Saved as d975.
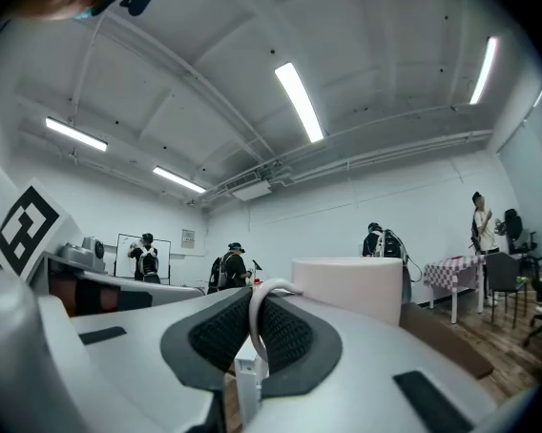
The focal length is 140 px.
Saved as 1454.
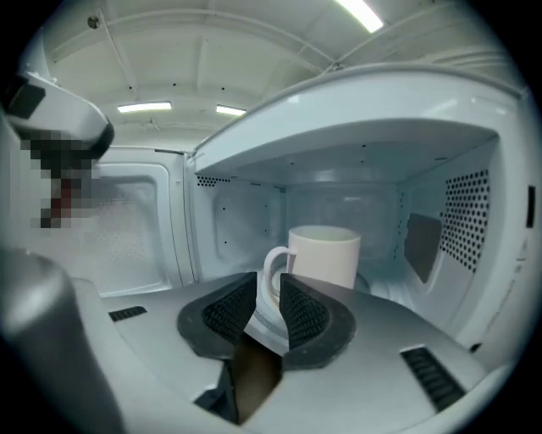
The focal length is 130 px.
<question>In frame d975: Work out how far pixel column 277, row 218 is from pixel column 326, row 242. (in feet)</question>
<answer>~4.0ft</answer>
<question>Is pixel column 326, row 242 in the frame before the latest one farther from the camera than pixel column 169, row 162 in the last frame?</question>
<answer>yes</answer>
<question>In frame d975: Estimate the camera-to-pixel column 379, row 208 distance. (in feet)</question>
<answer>~7.8ft</answer>
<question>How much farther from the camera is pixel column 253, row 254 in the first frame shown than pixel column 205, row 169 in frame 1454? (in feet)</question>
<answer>10.7ft</answer>
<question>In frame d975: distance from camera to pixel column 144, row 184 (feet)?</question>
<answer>~9.1ft</answer>
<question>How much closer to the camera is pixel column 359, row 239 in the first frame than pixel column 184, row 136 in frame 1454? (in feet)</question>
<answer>1.8ft</answer>
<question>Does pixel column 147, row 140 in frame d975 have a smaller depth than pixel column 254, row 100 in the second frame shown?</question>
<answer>yes</answer>
